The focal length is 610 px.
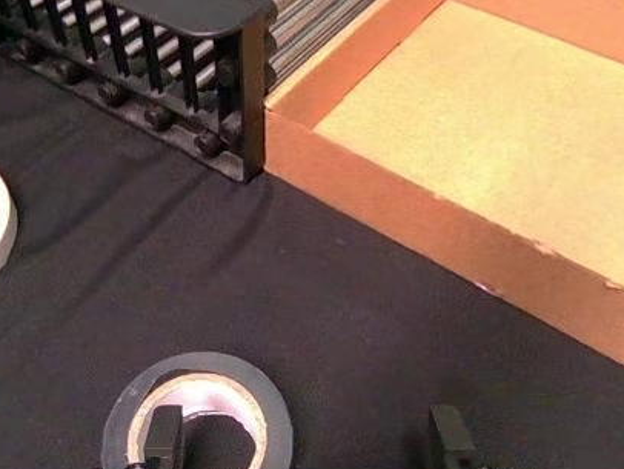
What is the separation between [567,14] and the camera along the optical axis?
0.359 meters

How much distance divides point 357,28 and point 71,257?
6.85 inches

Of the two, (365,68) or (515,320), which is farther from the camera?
(365,68)

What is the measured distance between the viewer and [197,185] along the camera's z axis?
0.283 metres

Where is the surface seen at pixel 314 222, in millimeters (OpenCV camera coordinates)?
(1, -5, 272)

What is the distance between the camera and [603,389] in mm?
227

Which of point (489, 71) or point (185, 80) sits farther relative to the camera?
point (489, 71)

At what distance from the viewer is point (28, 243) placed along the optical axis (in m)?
0.257

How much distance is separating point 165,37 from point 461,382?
24.2 cm

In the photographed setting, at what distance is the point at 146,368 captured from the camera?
22.3 centimetres

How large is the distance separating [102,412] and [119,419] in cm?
1.4

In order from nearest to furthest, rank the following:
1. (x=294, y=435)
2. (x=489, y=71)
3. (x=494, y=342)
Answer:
(x=294, y=435), (x=494, y=342), (x=489, y=71)

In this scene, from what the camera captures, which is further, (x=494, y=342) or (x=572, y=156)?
(x=572, y=156)

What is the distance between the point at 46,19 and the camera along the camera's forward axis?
32.7 cm

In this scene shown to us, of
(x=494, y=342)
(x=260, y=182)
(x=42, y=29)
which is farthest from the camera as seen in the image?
(x=42, y=29)

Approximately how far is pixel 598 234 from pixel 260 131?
0.516 feet

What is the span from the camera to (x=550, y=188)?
29.1 centimetres

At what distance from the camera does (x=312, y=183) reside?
276mm

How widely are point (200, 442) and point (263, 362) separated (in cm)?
3.7

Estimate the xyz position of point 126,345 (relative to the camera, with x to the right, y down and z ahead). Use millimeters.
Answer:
(-71, 42, 228)

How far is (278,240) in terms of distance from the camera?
0.264m

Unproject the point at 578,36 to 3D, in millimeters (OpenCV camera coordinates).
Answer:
(157, -117, 363)
